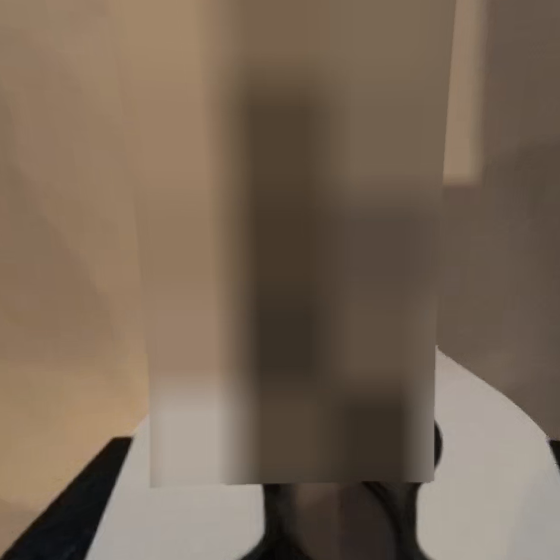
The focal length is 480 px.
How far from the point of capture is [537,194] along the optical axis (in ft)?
0.479

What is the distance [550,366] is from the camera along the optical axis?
5.82 inches

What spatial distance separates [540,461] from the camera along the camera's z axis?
77mm

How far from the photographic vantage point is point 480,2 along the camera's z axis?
14.7cm

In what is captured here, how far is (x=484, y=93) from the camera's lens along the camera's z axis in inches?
5.84
